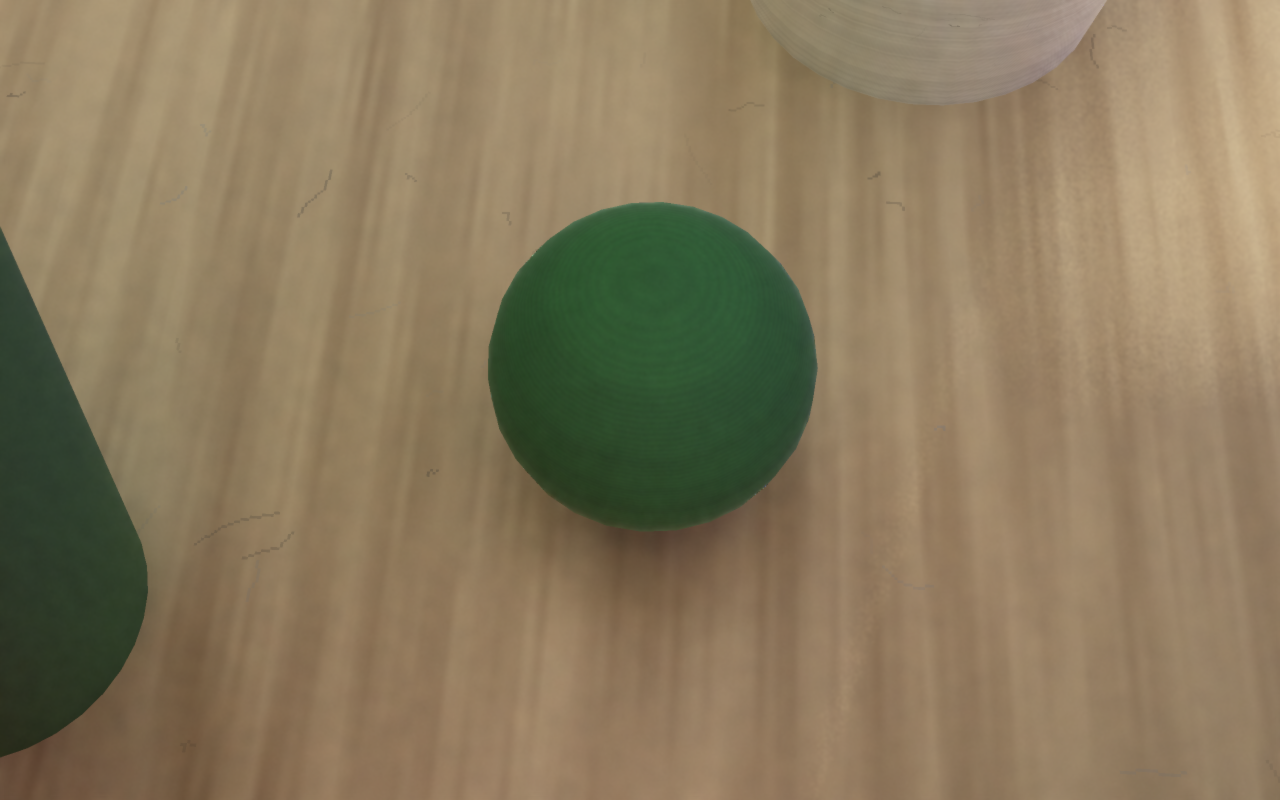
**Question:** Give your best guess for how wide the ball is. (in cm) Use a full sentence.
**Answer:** A grasp on the ball requires a jaw opening of about 5 centimetres.

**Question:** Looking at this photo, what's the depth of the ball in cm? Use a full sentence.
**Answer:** The ball lies at roughly 20 centimetres from the camera.

